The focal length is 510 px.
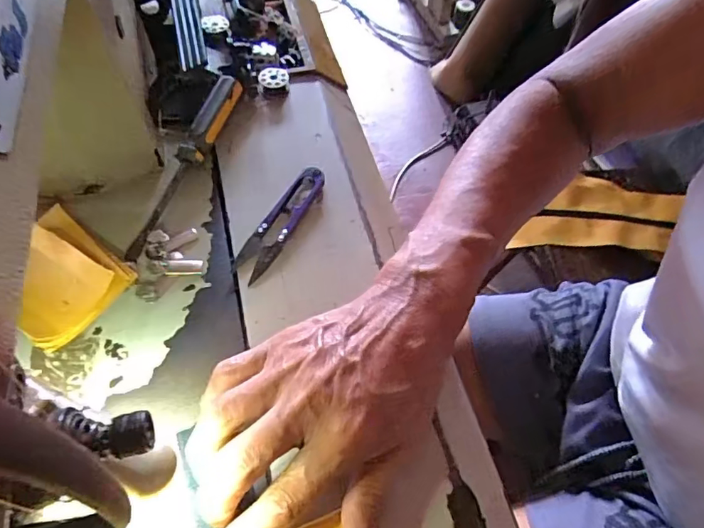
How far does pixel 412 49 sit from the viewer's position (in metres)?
1.826

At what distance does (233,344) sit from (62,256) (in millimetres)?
124

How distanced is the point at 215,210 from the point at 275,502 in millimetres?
209

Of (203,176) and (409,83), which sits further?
(409,83)

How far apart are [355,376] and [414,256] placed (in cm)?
8.0

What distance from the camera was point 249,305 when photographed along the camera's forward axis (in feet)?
1.034

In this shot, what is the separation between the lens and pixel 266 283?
323 millimetres

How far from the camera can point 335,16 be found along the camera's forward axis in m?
1.854

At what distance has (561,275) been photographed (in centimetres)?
70.1

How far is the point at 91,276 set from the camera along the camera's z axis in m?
0.310

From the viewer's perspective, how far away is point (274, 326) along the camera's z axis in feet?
1.016

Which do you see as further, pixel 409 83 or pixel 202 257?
pixel 409 83

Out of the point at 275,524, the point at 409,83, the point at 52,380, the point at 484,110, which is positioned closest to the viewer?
the point at 275,524

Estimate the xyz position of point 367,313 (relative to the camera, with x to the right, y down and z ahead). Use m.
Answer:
(0.008, 0.026, 0.262)

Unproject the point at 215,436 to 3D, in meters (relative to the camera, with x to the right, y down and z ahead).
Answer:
(-0.062, 0.077, 0.227)

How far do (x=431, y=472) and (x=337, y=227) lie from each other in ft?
0.561

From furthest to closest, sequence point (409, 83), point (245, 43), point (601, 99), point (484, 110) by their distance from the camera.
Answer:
1. point (409, 83)
2. point (484, 110)
3. point (245, 43)
4. point (601, 99)

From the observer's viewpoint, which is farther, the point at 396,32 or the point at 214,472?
the point at 396,32

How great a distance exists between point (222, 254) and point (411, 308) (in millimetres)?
144

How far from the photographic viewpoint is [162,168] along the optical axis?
1.238 feet

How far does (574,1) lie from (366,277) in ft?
2.787

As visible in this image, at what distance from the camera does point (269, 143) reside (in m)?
0.404

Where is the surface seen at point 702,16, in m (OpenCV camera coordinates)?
(0.200, -0.142, 0.289)
